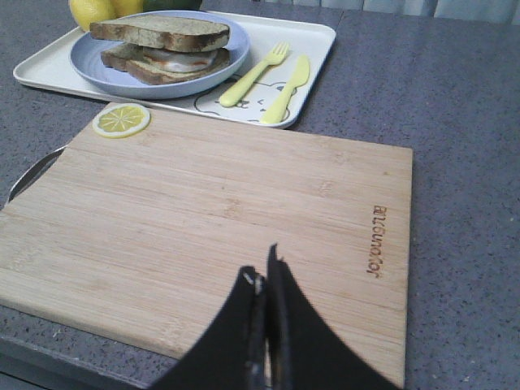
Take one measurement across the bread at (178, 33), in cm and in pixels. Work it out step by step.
Real span: about 16.3 cm
Edges: (90, 25), (228, 39)
Span in pixels = sqrt((228 - 90)^2 + (39 - 25)^2) = 139 px
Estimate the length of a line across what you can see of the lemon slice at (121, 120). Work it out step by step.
Real span: about 5.9 cm
Edges: (93, 120), (149, 120)
Span in pixels = 149 - 93 = 56 px
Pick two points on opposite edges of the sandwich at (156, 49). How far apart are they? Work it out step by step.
Real span: about 15.0 cm
Edges: (109, 49), (225, 49)
Span in pixels = 225 - 109 = 116 px
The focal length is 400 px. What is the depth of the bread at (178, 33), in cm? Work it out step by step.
Depth = focal length * real span / span in pixels = 400 * 16.3 / 139 = 46.9 cm
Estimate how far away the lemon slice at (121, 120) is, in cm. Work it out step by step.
Depth = focal length * real span / span in pixels = 400 * 5.9 / 56 = 42.1 cm
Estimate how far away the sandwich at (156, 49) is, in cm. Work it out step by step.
Depth = focal length * real span / span in pixels = 400 * 15.0 / 116 = 51.7 cm
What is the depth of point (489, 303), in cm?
28.8
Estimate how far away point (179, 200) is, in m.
0.344
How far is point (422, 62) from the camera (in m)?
0.543
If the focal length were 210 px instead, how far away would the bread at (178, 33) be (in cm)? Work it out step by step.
Depth = focal length * real span / span in pixels = 210 * 16.3 / 139 = 24.6 cm
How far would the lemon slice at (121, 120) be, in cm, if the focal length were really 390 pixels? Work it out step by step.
Depth = focal length * real span / span in pixels = 390 * 5.9 / 56 = 41.1 cm
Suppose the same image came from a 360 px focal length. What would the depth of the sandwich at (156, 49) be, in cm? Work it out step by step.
Depth = focal length * real span / span in pixels = 360 * 15.0 / 116 = 46.6 cm
